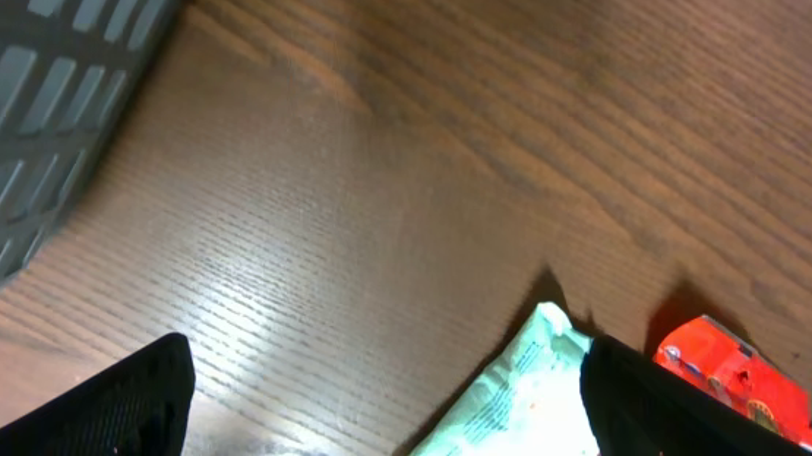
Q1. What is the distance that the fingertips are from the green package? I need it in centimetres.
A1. 18.8 centimeters.

